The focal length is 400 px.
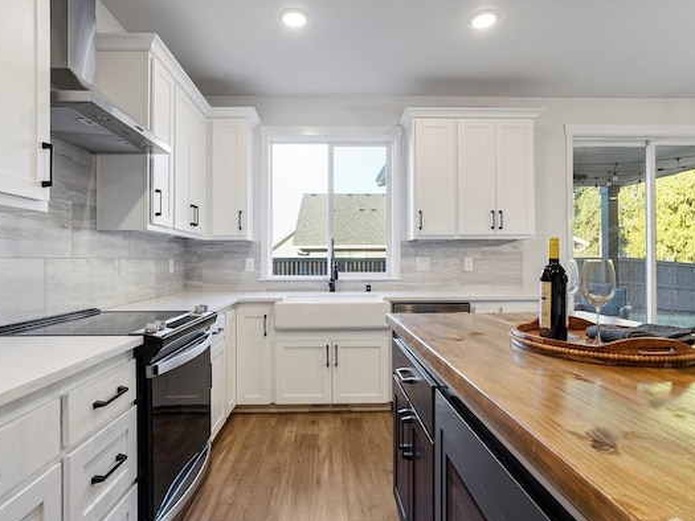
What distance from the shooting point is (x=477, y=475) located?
31.1 inches

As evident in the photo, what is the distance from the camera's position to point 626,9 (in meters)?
2.50

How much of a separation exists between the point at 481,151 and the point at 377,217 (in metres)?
1.06

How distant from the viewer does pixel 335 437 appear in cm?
267

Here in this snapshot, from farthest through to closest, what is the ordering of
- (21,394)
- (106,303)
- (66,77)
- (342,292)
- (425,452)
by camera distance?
(342,292)
(106,303)
(66,77)
(425,452)
(21,394)

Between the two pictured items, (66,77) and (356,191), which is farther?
(356,191)

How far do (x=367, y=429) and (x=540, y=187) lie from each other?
2659mm

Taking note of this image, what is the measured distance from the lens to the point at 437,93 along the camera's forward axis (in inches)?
143

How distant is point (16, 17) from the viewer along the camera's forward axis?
1245 millimetres

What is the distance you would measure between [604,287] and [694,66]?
3336 mm

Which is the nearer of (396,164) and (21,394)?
(21,394)

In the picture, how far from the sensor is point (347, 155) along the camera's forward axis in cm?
383

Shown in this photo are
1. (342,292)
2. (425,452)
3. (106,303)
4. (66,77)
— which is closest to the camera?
(425,452)

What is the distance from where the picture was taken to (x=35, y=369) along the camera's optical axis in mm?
1006

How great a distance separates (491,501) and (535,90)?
3.74 metres

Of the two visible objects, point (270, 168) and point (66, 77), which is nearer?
point (66, 77)

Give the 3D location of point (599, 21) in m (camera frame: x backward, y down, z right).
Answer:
(-2.62, -1.51, 1.59)

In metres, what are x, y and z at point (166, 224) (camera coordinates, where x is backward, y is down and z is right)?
(-2.46, -0.22, -1.12)

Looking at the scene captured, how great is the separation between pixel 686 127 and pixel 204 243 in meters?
4.54

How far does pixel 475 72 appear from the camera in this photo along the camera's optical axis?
3247 millimetres

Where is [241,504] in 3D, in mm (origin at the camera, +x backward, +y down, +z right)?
(-1931, 1197, -519)

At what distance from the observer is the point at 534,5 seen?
95.7 inches

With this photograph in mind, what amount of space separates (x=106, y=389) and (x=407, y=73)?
3.01 metres
